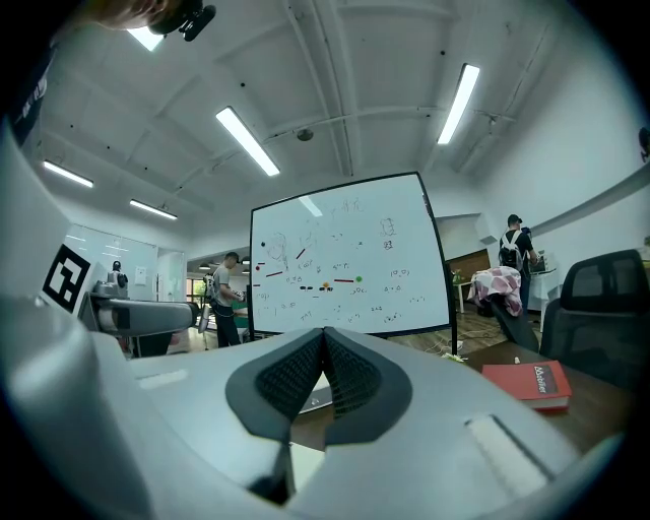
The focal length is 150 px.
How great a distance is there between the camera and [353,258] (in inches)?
33.07

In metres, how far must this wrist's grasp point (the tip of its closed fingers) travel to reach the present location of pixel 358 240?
0.780

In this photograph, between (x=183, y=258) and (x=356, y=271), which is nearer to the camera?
(x=356, y=271)

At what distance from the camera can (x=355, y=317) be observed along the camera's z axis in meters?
0.781

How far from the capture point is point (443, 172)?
280.8cm

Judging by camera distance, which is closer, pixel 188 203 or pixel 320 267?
pixel 320 267

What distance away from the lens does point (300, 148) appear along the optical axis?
2625 mm

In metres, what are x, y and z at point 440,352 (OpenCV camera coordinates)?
(1.492, 1.272, 1.532)

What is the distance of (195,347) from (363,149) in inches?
198.55

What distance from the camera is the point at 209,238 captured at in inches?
148.28

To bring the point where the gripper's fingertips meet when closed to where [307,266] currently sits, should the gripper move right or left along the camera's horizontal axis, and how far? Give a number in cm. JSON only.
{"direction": "left", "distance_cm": 10.4}

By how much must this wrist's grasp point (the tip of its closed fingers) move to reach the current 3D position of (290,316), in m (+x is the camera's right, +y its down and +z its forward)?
(-0.205, 0.317, 0.779)

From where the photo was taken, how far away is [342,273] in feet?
2.766

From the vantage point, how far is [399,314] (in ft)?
2.361

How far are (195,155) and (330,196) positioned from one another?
3508mm

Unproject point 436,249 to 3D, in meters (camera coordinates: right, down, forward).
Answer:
(0.590, -0.033, 0.720)

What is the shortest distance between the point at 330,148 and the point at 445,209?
2671mm

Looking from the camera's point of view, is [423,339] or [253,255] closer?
[253,255]

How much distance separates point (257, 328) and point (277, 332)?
0.544 feet

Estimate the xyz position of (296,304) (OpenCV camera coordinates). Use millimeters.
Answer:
(-179, 292, 891)

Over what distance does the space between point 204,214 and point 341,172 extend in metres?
4.254

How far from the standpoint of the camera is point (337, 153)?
8.522 feet

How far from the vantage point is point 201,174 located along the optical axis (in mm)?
2796

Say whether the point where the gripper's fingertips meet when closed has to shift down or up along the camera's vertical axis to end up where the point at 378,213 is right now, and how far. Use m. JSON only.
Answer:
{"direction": "up", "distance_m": 0.293}

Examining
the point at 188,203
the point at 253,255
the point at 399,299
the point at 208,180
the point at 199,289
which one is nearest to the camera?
the point at 399,299

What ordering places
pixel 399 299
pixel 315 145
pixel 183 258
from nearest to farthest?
pixel 399 299 → pixel 315 145 → pixel 183 258

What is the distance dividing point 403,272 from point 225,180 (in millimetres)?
4231
